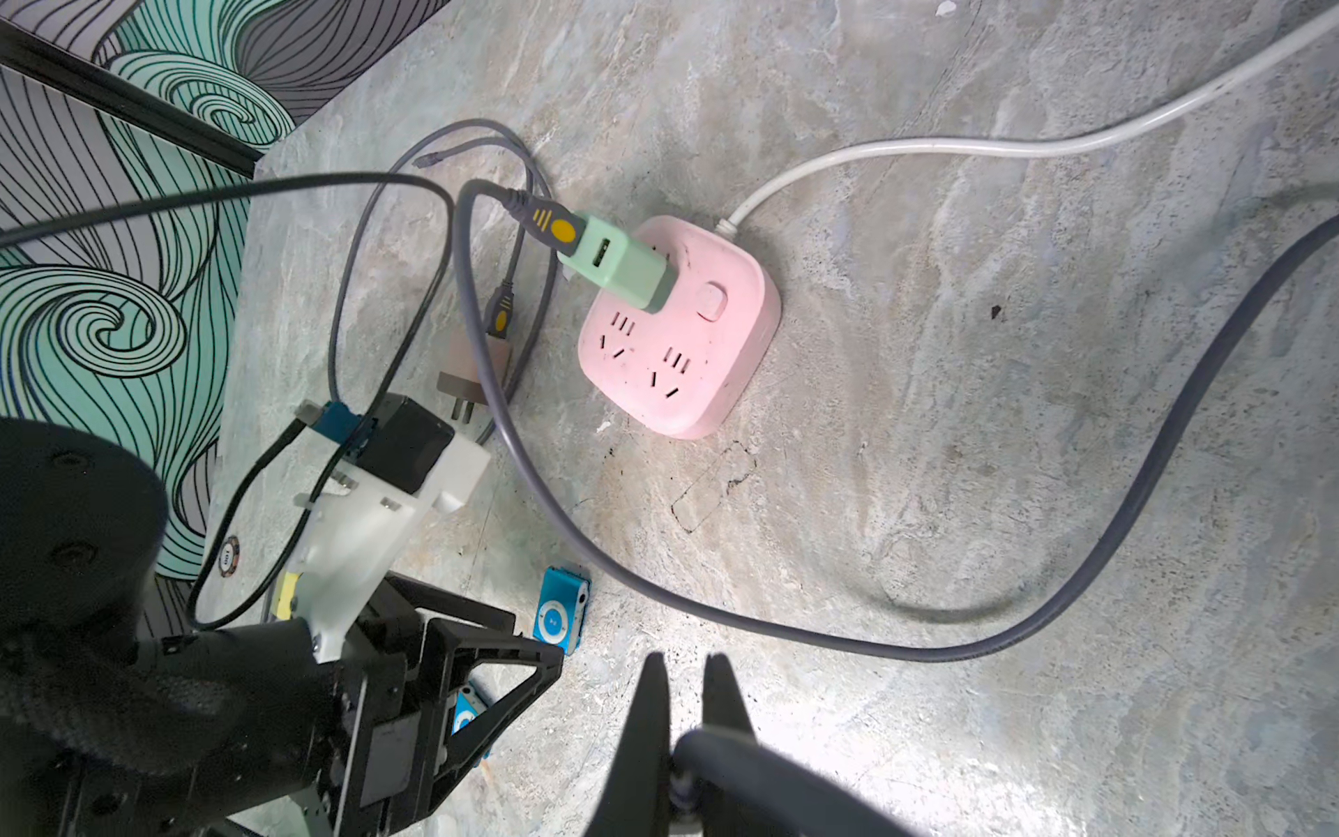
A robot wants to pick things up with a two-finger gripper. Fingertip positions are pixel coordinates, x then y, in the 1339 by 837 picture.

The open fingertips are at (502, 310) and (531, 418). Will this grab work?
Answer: No

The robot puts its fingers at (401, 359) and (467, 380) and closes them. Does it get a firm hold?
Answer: No

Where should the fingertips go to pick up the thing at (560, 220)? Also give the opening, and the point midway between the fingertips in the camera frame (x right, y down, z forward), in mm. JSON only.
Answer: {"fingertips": [[496, 478], [573, 366]], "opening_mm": 63, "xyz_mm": [-68, 4, 217]}

